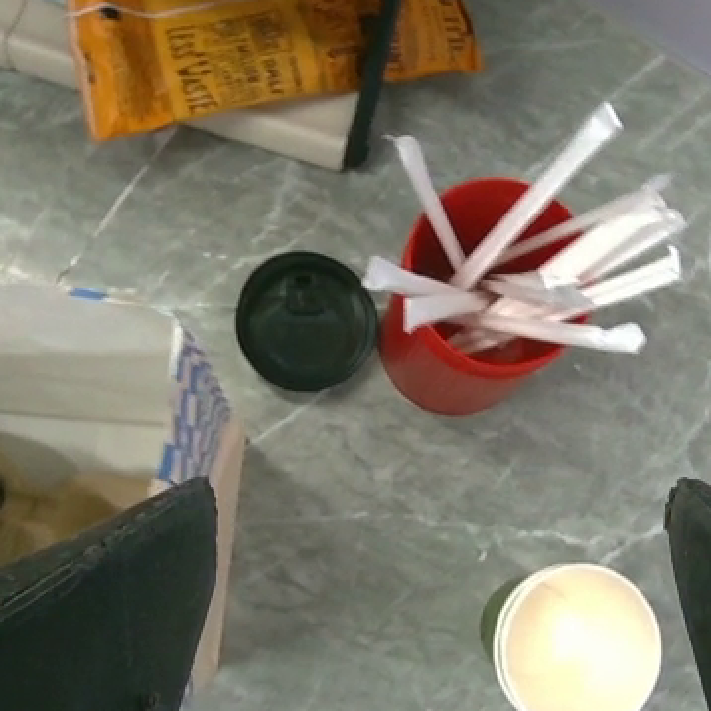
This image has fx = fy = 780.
Question: Robot, how far are your fingertips from the white stick located at (600, 130)? Answer in metres.
Answer: 0.270 m

Question: Lateral shift needed to align the end effector with the black lid located at (304, 314)? Answer in metres.
Answer: left by 0.109 m

Question: Teleop check — nudging the hand 0.14 m forward, would it still be short of the black lid located at (304, 314)?
Answer: yes

